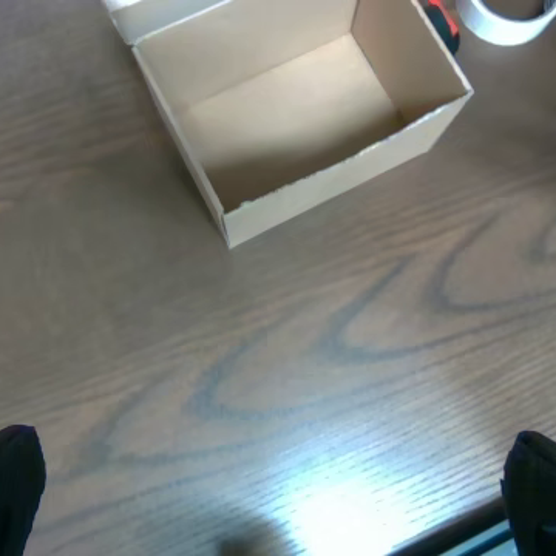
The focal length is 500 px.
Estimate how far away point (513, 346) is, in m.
0.406
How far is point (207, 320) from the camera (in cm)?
40.6
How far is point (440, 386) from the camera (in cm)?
40.0
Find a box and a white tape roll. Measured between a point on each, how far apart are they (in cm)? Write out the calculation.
Box: at (309, 90), depth ≈ 44.0 cm
White tape roll: at (505, 31), depth ≈ 43.2 cm
Gap in the image plane ≈ 17.7 cm
Depth gap = 44.0 − 43.2 = 0.8 cm
Distance = √(gap in the image plane² + depth gap²) = √(17.7² + 0.8²) = 17.7 cm
